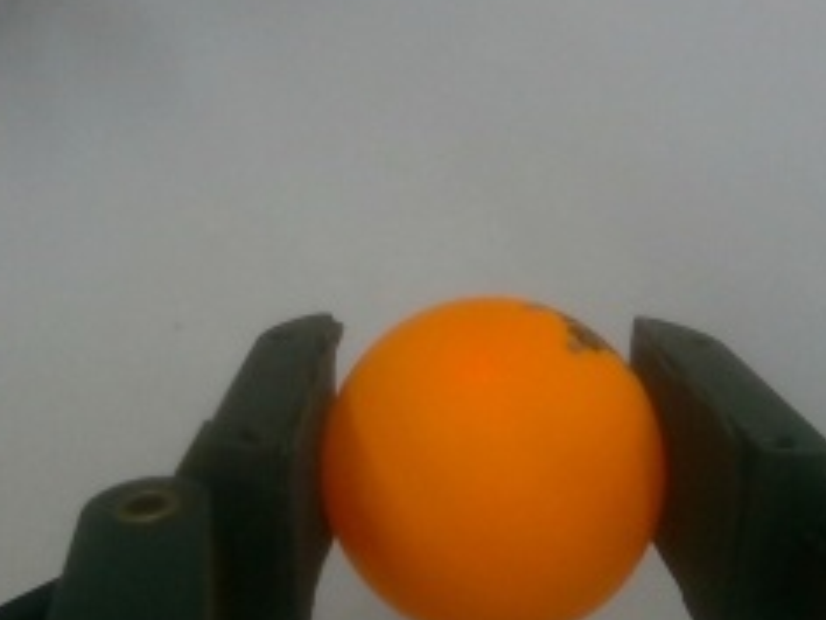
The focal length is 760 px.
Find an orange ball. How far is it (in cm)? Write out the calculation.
Position in the image: (491, 457)
Edge pixels: (372, 348), (615, 591)
Size in pixels = sqrt((615 - 372)^2 + (591 - 348)^2) = 344 px
Real size ≈ 3.6 cm
Depth = focal length * real size / size in pixels = 760 * 3.6 / 344 = 8.0 cm
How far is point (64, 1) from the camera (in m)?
0.24
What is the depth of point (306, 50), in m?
0.23
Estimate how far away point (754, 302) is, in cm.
17.9
